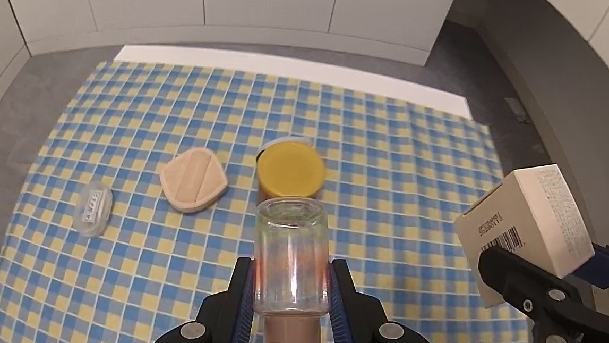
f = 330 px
Question: Give an estimate of the distance between the checkered cloth at (x=397, y=173) and the yellow-lidded jar at (x=291, y=170). (Unit: centimeters) Tell me briefly.
Answer: Best guess: 14.7 centimeters.

Question: Give an estimate of the distance between the white table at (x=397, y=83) and the beige powder puff at (x=193, y=181). (Unit: centimeters) Tell me briefly.
Answer: Best guess: 31.9 centimeters.

Question: Give me the depth of the beige powder puff. (Unit: centimeters) Tell me briefly.
Answer: Looks like 29.8 centimeters.

Question: To pick up the beige powder puff, how wide is it across in centimeters? Tell me briefly.
Answer: Looks like 6.4 centimeters.

Question: Need the farther of the white table and the yellow-lidded jar from the camera. Tell me briefly.
Answer: The white table, by depth.

